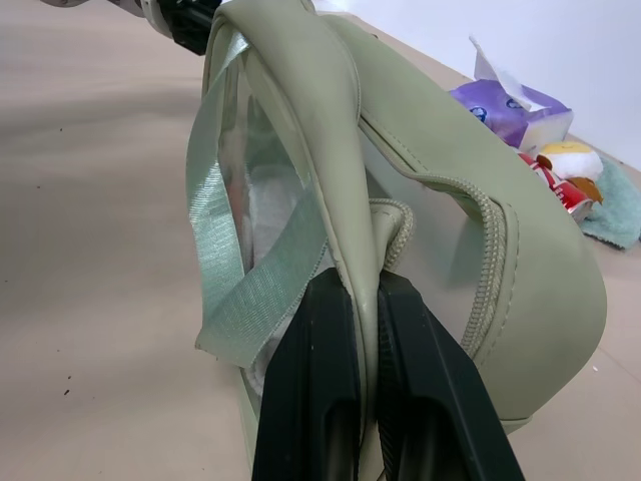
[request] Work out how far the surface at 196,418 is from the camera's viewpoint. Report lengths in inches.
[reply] roughly 7.9 inches
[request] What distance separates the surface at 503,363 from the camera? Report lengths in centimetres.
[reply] roughly 8.7 centimetres
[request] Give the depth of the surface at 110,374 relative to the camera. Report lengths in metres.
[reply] roughly 0.208 metres
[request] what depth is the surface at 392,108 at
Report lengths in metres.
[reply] roughly 0.121 metres
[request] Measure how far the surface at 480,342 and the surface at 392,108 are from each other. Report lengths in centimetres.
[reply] roughly 7.3 centimetres
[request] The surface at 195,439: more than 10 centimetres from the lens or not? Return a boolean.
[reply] true
